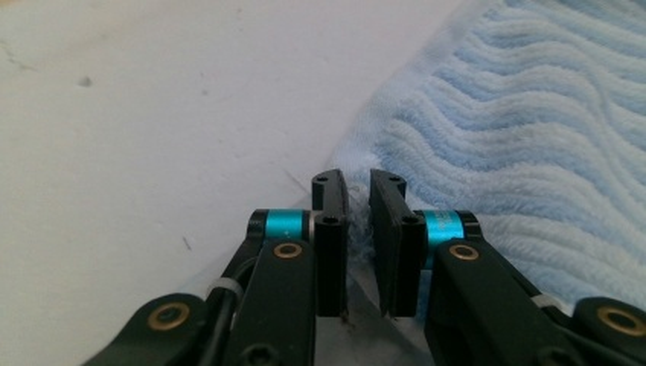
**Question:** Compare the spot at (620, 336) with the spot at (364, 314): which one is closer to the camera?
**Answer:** the spot at (620, 336)

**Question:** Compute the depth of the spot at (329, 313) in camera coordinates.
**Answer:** about 93 mm

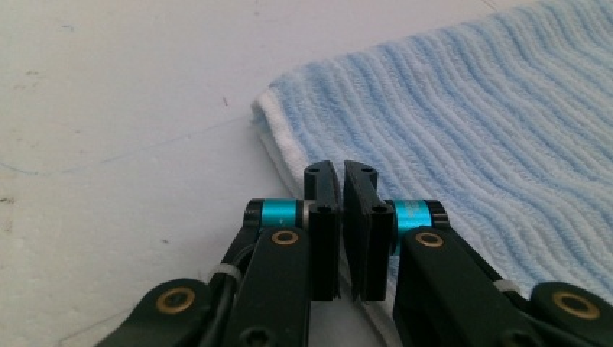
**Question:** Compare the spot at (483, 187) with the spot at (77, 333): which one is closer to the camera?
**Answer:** the spot at (77, 333)

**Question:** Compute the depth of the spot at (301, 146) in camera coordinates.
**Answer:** about 124 mm

